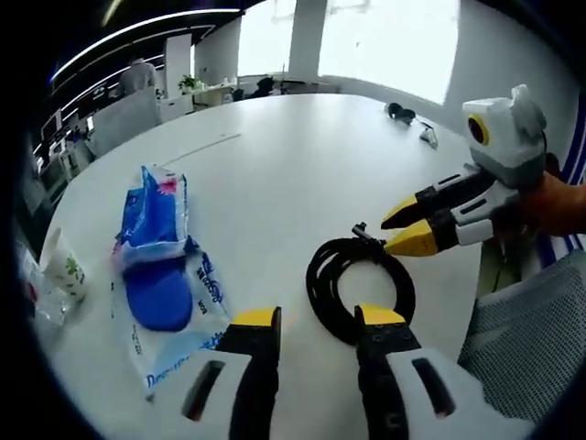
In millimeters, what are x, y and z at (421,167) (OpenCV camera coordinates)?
(263, -140, 399)

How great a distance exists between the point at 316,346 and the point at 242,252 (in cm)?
11.7

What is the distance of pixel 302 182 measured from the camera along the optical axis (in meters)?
0.290

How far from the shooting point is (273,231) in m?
0.215

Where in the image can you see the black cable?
[358,284]

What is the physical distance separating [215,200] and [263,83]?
2524 millimetres

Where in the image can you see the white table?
[275,155]

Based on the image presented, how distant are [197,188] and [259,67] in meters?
3.885

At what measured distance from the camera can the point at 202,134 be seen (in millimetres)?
449

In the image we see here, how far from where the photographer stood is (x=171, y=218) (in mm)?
175

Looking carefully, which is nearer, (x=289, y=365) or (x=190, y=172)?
(x=289, y=365)

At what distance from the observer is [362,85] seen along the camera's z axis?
6.172 ft

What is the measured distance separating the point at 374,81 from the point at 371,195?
2.369 metres

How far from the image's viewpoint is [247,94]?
6.890 feet

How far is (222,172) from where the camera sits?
0.975 feet

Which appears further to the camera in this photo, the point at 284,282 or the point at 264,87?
the point at 264,87

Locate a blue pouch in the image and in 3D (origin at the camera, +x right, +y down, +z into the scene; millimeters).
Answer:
(165, 267), at (-146, 42, 149)

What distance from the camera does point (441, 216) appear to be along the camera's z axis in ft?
0.428

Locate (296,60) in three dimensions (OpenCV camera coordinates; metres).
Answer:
(-0.245, -2.516, 2.148)

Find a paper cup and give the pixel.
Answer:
(62,267)
